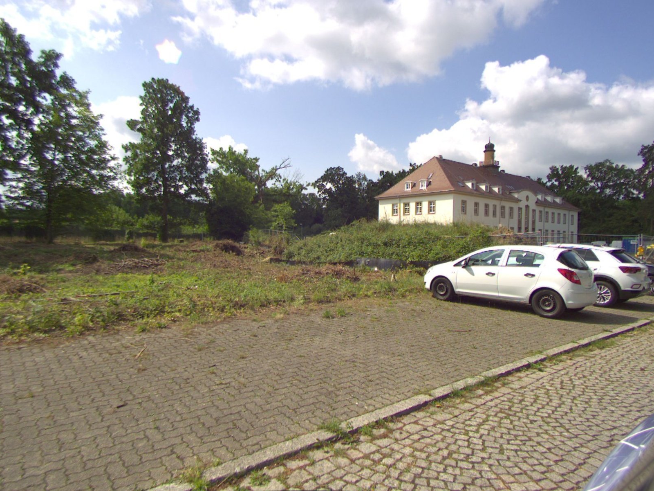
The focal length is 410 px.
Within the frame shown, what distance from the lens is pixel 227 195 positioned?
54570 millimetres

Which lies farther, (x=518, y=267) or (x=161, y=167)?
(x=161, y=167)

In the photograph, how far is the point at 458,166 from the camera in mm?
76279

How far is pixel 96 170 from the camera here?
4229cm

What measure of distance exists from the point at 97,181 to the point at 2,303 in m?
38.4

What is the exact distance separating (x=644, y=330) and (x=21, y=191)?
46.2m

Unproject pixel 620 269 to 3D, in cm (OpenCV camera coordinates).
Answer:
(732, 56, 1052)

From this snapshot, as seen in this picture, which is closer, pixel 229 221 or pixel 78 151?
pixel 78 151

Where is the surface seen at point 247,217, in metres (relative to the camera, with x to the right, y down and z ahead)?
(-11.42, -3.89, 57.43)

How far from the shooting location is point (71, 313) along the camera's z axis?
611 cm

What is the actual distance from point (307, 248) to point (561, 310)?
21493mm

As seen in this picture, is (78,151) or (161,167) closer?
(78,151)

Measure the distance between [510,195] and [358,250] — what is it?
60597 millimetres

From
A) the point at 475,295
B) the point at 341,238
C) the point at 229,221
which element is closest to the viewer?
the point at 475,295

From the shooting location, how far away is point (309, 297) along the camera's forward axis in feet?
31.1

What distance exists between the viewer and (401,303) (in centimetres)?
973

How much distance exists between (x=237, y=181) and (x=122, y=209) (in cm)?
1661

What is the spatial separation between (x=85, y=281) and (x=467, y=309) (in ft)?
44.9

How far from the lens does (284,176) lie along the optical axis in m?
69.3

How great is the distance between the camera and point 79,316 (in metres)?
6.36

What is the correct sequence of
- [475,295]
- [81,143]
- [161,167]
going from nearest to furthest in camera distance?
1. [475,295]
2. [81,143]
3. [161,167]

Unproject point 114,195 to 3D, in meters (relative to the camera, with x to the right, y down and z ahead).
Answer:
(-23.87, -5.37, 44.45)

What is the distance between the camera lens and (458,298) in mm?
10951
